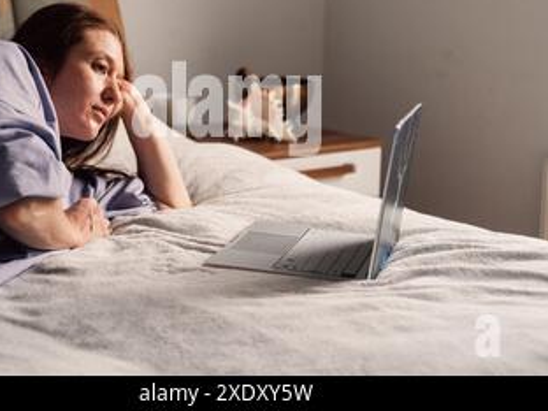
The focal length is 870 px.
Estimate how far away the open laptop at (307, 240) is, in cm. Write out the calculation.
Edges: (205, 262), (422, 106)
Physical span ≈ 42.5 cm
Span in pixels = √((422 - 205)² + (262 - 106)²) = 267 px
Distance from the camera = focal length × physical span / span in pixels = 870 × 42.5 / 267 = 138.5 cm
